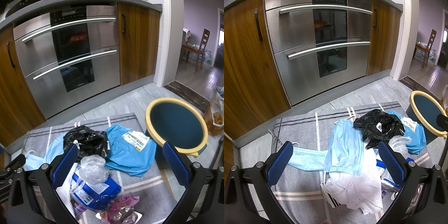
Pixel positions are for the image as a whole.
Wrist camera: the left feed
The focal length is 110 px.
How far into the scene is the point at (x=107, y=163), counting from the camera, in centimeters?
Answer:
26 cm
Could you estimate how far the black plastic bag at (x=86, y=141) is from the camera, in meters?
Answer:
0.26 m
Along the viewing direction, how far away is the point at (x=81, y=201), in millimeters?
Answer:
160 mm
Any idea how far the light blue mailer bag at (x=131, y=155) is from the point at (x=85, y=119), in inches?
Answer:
20 in
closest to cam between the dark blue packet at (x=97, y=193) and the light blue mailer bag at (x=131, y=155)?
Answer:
The dark blue packet
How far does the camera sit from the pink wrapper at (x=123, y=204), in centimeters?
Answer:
16 cm
